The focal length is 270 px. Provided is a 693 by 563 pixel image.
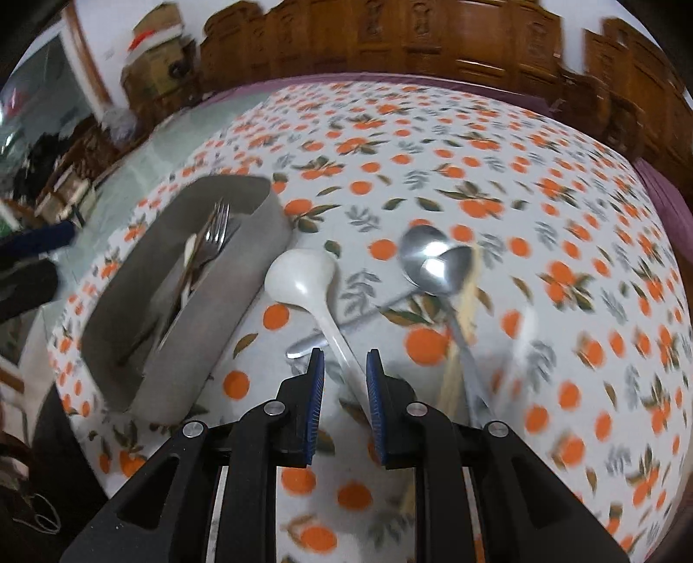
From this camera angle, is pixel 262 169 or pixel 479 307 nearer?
pixel 479 307

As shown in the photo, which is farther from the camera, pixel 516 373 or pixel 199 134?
pixel 199 134

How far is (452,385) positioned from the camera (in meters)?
0.145

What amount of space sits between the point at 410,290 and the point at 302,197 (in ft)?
0.490

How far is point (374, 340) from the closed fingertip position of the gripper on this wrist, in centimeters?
4.4

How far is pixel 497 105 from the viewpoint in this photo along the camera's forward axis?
35.4cm

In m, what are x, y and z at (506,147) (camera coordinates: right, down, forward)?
(0.216, -0.195, 0.270)

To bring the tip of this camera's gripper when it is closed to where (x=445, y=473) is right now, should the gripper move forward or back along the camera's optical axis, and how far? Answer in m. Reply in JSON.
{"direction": "back", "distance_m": 0.079}

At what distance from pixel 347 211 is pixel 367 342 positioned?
0.125 metres

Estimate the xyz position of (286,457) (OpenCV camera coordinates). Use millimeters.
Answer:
(-16, 47, 64)

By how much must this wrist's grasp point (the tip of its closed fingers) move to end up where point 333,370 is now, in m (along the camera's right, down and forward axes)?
(-0.008, 0.013, 0.034)

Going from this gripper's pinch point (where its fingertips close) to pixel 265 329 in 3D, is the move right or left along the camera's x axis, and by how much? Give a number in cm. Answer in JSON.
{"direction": "left", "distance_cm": 5.8}

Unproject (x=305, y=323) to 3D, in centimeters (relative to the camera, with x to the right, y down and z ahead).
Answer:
(-2.8, 2.1, 18.3)

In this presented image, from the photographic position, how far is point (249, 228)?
0.171 metres

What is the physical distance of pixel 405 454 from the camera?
0.210 feet

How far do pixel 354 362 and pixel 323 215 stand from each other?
137mm

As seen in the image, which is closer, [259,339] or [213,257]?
[259,339]

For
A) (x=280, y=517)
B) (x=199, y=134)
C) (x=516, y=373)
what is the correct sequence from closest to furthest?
(x=280, y=517)
(x=516, y=373)
(x=199, y=134)

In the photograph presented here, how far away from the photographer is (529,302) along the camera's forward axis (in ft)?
0.534

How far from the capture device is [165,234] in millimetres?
217

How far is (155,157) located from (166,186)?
0.277 metres

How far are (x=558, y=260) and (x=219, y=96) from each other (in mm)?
1821

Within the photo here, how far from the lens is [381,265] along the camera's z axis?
0.198m

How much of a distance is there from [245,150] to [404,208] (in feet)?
0.921

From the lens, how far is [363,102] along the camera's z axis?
1.275 ft

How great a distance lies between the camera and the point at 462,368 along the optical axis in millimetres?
149

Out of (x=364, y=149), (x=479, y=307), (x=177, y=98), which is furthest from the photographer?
(x=177, y=98)
